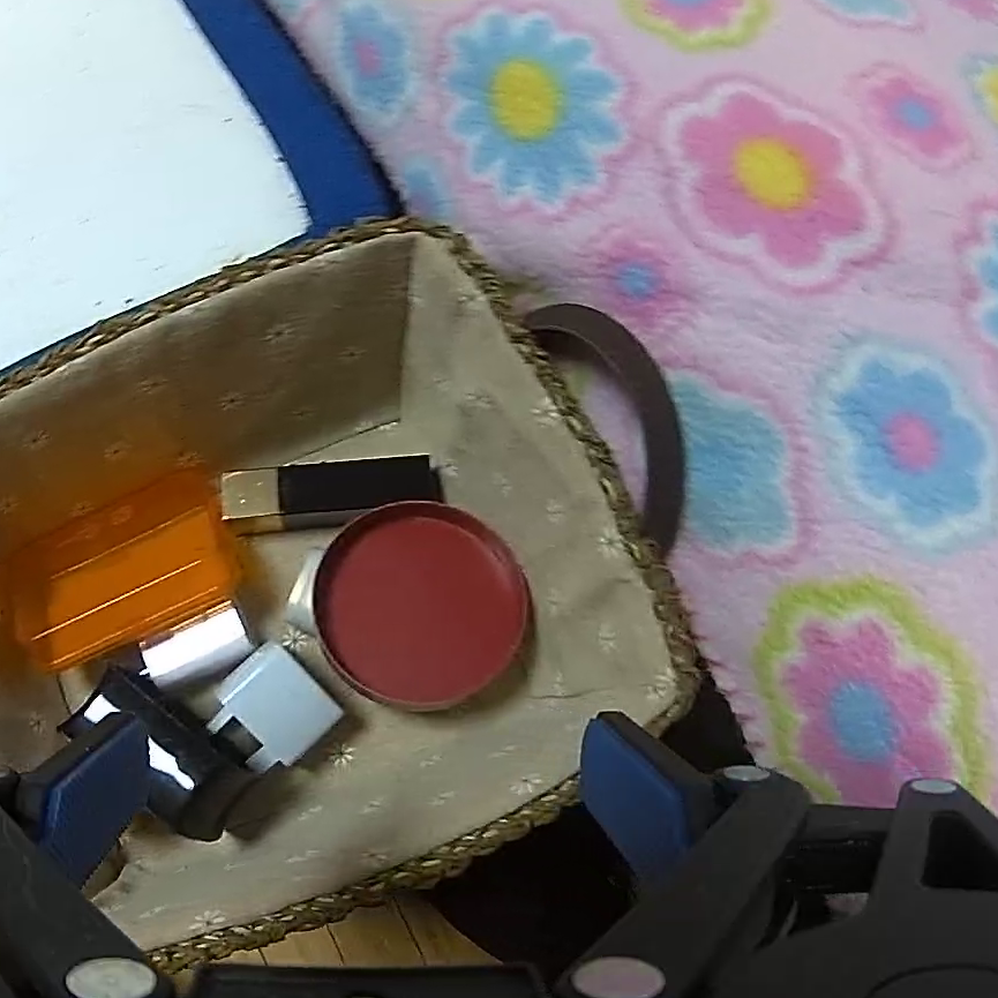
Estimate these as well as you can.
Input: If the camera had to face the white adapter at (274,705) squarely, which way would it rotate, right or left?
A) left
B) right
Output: A) left
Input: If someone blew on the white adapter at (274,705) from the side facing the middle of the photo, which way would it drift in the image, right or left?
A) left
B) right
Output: A) left
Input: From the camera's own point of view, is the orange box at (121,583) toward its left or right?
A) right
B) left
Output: B) left
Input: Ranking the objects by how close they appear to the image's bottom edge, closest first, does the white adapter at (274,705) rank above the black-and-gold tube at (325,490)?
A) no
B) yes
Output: B) yes
